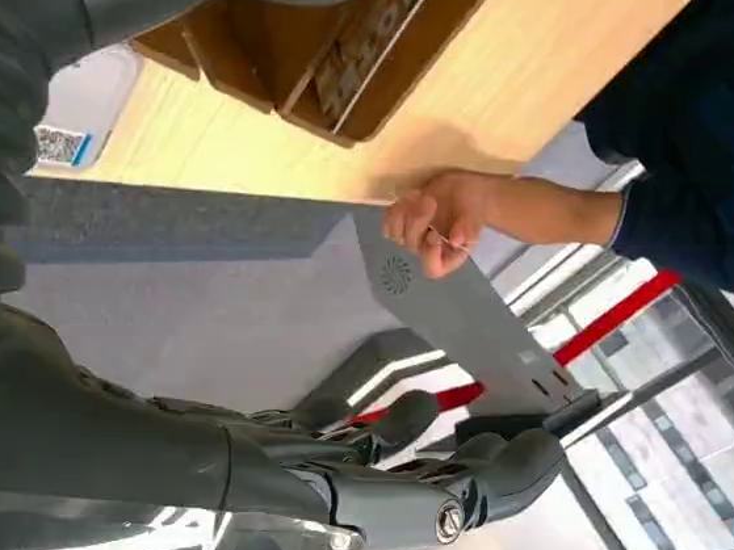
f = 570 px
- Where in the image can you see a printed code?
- (58, 146)
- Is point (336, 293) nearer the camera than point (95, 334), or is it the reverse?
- point (95, 334)
